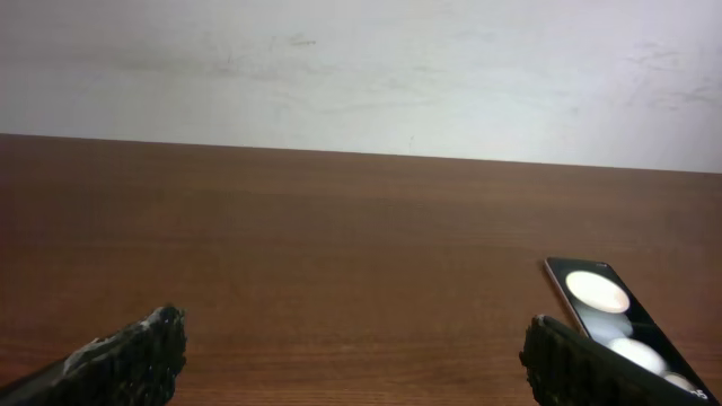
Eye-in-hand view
To line up with the phone, the gripper must shift right.
The phone lies ahead of the gripper tips, along the gripper axis, by 177 millimetres.
